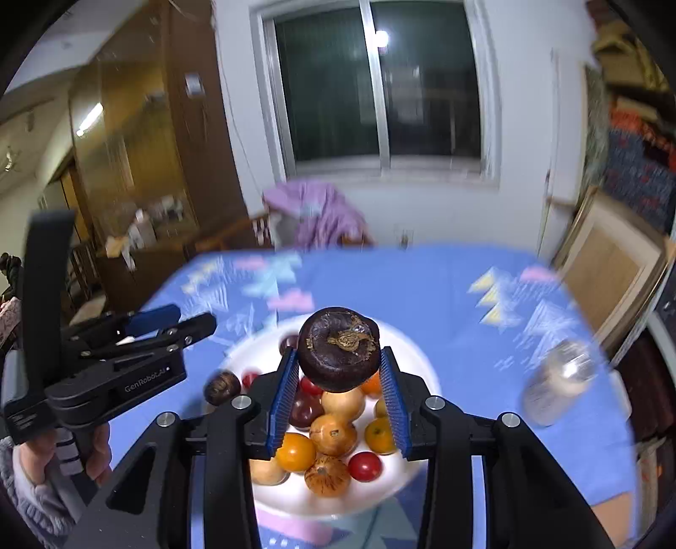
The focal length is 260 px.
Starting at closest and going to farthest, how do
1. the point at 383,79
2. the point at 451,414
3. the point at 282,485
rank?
the point at 451,414 < the point at 282,485 < the point at 383,79

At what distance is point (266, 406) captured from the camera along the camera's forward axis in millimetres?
78

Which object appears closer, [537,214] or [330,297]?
[330,297]

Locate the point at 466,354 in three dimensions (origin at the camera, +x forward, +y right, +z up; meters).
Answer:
(0.307, 0.167, -0.087)

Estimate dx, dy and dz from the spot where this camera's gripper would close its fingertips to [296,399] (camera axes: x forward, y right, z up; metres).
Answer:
(0.111, -0.044, -0.074)

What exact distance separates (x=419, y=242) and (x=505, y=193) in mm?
542

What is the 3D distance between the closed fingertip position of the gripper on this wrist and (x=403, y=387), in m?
0.048

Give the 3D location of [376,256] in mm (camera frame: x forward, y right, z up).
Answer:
(514, 74, 64)

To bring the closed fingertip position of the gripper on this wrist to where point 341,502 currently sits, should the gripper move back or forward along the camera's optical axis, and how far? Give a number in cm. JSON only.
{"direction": "forward", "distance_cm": 4.2}

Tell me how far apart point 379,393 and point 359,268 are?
27.6 cm

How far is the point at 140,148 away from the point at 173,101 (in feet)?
2.066

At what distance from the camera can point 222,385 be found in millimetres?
238

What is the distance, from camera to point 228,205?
1262 millimetres

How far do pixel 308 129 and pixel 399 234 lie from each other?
777mm

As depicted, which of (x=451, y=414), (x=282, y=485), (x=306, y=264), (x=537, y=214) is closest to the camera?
(x=451, y=414)

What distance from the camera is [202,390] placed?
30.6 cm

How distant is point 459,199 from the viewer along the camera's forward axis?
1140 millimetres

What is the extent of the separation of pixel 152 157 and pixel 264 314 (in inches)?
57.57

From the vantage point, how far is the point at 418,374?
0.265m

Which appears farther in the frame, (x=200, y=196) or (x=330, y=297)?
(x=200, y=196)

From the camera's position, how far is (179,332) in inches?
5.73

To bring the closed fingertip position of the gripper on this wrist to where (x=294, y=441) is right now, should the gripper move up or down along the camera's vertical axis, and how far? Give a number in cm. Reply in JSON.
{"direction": "down", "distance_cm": 9.3}

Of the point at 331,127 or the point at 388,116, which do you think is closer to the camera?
the point at 388,116

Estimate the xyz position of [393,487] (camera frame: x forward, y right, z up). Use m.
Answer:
(0.166, 0.045, -0.166)

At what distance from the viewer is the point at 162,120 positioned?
0.886 meters

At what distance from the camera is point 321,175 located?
4.363ft

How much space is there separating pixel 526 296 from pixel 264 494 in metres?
0.463
